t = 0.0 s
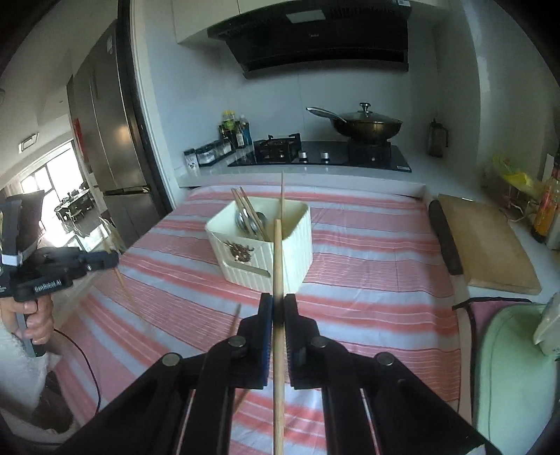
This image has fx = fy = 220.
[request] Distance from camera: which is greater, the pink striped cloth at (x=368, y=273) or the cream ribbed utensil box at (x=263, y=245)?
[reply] the pink striped cloth
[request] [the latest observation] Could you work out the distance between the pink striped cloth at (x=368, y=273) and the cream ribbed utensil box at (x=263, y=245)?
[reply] around 214 mm
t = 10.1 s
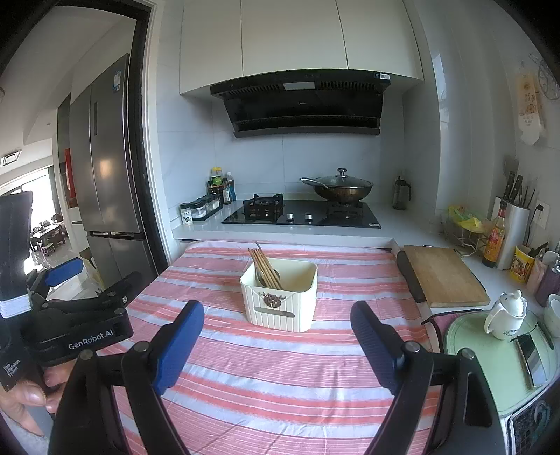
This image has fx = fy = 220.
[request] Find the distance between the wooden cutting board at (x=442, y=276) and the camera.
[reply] around 479 mm
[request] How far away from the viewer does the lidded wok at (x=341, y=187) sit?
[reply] around 921 mm
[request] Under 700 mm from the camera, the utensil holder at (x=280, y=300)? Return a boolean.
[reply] true
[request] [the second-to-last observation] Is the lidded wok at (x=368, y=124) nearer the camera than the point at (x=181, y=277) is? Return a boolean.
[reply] false
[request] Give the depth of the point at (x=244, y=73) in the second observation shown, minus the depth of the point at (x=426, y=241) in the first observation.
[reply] 386 mm
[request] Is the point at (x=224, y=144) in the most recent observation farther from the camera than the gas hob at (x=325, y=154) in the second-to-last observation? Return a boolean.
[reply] true
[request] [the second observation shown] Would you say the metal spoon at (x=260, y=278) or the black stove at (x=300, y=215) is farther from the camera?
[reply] the black stove
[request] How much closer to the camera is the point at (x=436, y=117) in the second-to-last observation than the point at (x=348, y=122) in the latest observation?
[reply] 297 mm
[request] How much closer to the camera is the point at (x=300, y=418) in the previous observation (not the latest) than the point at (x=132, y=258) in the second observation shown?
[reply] 907 mm
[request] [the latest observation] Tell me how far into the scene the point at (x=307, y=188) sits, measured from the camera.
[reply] around 1359 mm
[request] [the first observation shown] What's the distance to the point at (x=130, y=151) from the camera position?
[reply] around 859 mm
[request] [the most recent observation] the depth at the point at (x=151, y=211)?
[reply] around 911 mm
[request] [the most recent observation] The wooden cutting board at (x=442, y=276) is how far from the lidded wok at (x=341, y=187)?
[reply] around 592 mm
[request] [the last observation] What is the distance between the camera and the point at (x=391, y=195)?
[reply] around 1231 mm
